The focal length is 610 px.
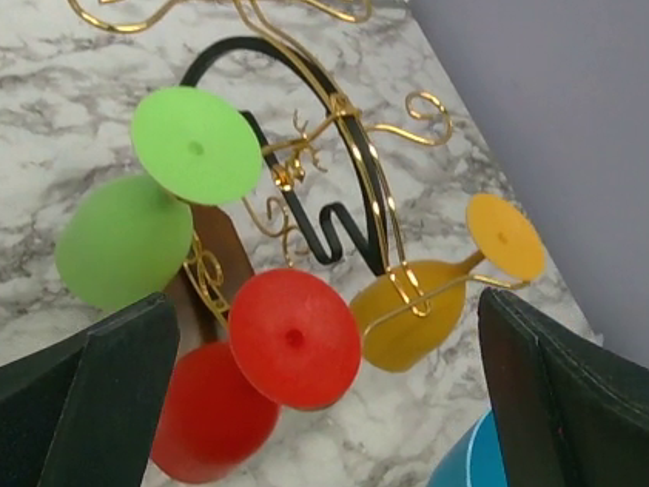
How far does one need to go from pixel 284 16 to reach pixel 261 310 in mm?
657

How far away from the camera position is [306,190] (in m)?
0.73

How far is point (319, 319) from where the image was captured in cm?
31.9

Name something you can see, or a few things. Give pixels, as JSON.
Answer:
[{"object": "glasses", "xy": [296, 335]}]

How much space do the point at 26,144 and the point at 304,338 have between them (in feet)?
1.34

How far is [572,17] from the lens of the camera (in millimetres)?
858

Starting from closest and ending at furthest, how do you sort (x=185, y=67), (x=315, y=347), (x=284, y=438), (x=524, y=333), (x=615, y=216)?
1. (x=524, y=333)
2. (x=315, y=347)
3. (x=284, y=438)
4. (x=185, y=67)
5. (x=615, y=216)

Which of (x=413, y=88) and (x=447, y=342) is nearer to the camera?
(x=447, y=342)

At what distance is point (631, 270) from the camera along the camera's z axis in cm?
87.1

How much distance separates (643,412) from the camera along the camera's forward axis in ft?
0.23

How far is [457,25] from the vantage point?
3.331 feet

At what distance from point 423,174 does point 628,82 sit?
1.033 ft

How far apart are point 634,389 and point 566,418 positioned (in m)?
0.01

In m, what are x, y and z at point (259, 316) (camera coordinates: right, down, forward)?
(-0.032, 0.036, 0.304)

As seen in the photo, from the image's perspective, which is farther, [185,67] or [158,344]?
[185,67]

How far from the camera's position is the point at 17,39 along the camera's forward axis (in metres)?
0.62

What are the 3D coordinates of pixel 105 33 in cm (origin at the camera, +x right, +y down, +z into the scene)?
(-24.6, -23.7, 68.4)

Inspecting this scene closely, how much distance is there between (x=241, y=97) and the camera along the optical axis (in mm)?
744
